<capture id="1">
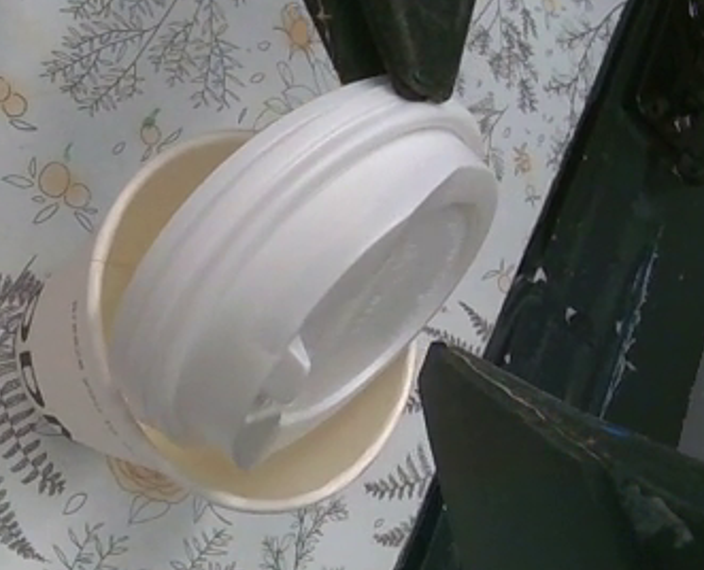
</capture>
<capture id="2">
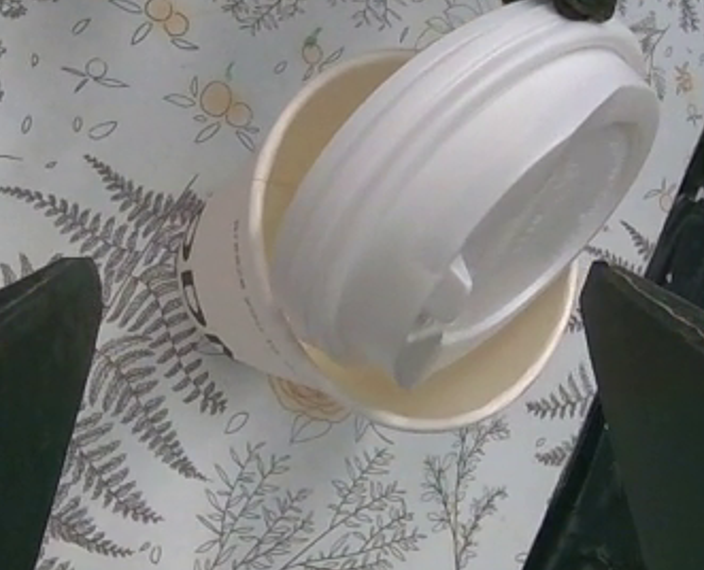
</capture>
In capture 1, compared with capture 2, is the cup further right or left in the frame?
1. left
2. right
1.
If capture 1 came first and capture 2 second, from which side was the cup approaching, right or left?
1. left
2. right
1.
